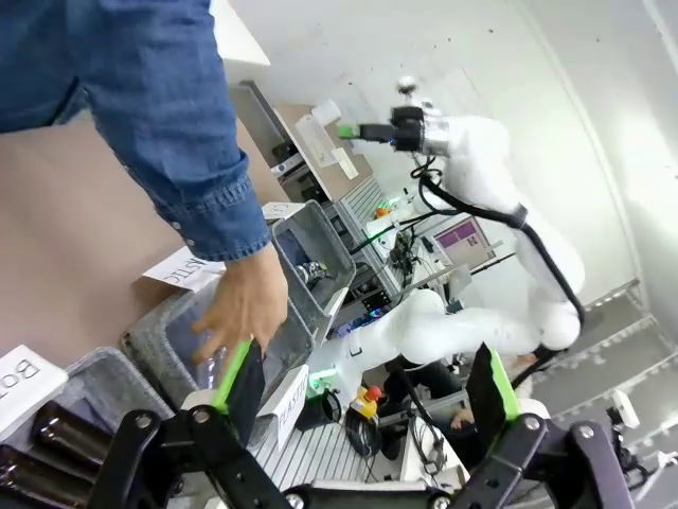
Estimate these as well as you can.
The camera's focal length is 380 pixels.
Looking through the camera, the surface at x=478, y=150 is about 0.69 meters away.
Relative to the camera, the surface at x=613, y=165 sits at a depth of 2.60 meters.
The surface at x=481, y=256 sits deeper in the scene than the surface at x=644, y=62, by 1.31 meters.
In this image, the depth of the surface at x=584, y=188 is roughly 2.94 meters.
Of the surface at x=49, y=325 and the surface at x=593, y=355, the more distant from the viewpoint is the surface at x=593, y=355.
